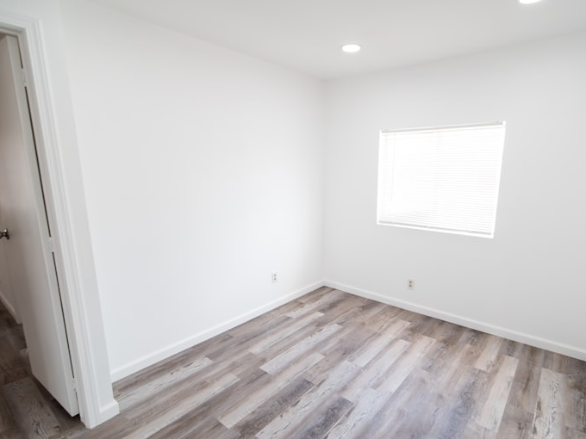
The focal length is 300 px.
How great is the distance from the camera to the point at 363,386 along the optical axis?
216 cm

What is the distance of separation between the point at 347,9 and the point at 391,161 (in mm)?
1738

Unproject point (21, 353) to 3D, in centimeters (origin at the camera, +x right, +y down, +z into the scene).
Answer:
(-229, 116, 284)

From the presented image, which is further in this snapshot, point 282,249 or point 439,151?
point 282,249

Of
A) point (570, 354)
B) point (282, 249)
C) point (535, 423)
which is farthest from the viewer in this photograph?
point (282, 249)

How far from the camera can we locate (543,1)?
5.73ft

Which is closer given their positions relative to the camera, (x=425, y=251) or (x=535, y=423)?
(x=535, y=423)

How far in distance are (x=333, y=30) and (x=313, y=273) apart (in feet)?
9.01

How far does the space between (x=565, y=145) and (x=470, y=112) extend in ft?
2.65

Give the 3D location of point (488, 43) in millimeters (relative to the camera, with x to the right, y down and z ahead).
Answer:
(1644, -1462, 2394)

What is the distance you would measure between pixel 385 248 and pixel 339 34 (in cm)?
222

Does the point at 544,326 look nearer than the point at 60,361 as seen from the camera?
No

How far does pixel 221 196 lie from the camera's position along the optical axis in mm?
2905

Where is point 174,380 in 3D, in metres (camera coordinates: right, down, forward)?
(-0.86, 1.22, 2.35)

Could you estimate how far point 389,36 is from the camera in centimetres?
238

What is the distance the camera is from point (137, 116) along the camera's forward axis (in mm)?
2346

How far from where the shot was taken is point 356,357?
2507 mm

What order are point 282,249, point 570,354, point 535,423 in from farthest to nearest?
1. point 282,249
2. point 570,354
3. point 535,423

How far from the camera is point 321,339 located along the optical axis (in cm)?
281

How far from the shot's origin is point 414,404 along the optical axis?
1966mm

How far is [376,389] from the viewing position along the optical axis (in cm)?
213

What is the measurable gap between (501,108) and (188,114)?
2.68 m

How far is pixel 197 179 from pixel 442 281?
260 cm
